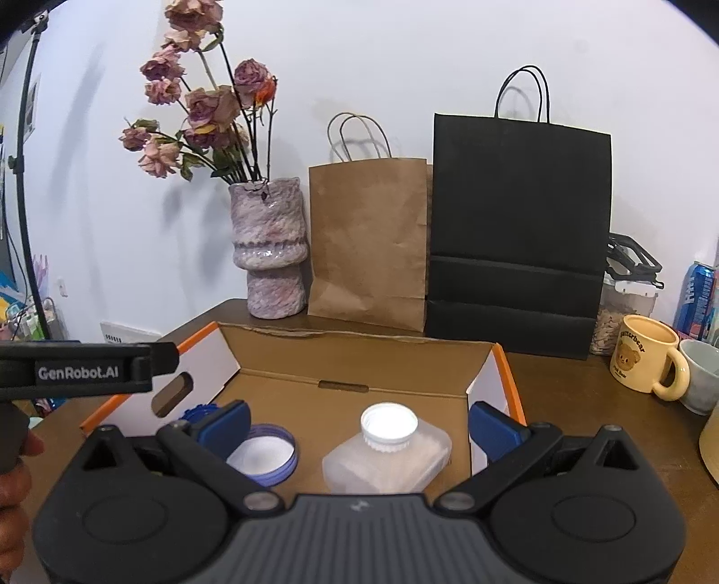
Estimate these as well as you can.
[request] Depth estimate for the spot at pixel (346, 480), please. Answer in a sentence.
[reply] The z-distance from the camera to the spot at pixel (346, 480) is 215 mm.
[request] Depth estimate for the spot at pixel (337, 372), please. Answer in a sentence.
[reply] The z-distance from the camera to the spot at pixel (337, 372) is 385 mm.
[request] Depth estimate for the spot at pixel (241, 193), please. Answer in a sentence.
[reply] The z-distance from the camera to the spot at pixel (241, 193) is 489 mm.
[request] Depth estimate for the spot at pixel (477, 109), please. Answer in a sentence.
[reply] The z-distance from the camera to the spot at pixel (477, 109) is 439 mm.
